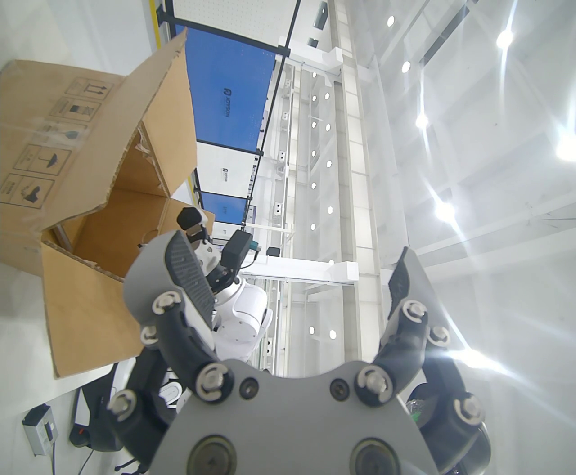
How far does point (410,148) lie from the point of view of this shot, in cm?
470.6 cm
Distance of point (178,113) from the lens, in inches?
15.6 in
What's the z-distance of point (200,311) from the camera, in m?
0.096 m
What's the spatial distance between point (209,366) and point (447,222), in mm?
4834 mm
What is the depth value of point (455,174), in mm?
3845 mm
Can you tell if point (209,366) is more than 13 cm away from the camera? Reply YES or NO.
NO
